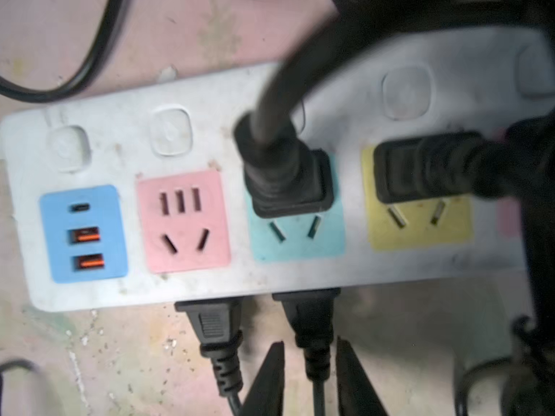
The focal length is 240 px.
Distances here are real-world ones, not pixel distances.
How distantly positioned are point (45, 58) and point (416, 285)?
21.4cm

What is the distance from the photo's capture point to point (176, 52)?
0.413 ft

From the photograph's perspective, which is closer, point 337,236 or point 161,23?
point 337,236

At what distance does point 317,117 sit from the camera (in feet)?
0.279

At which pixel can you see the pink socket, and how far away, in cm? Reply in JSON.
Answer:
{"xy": [182, 221], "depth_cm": 9.6}

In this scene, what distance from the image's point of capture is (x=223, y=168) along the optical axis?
92 millimetres

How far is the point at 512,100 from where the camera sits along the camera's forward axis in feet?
0.235

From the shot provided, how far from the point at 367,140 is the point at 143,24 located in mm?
124

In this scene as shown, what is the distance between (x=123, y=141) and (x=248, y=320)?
91 millimetres

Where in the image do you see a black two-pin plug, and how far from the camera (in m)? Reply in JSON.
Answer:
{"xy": [308, 310], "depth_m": 0.096}

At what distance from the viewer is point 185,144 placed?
9.4cm

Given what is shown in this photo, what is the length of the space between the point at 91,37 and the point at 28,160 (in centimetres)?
7.0

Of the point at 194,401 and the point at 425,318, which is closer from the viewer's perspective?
the point at 425,318

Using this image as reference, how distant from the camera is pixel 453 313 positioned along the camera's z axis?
0.337 feet

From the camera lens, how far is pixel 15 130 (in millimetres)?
107

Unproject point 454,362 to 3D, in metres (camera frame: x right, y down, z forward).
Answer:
(0.082, 0.067, 0.103)

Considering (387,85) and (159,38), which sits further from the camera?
(159,38)

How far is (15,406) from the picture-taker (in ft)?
0.511

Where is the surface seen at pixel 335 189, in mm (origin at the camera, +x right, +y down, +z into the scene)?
(21, -6, 84)
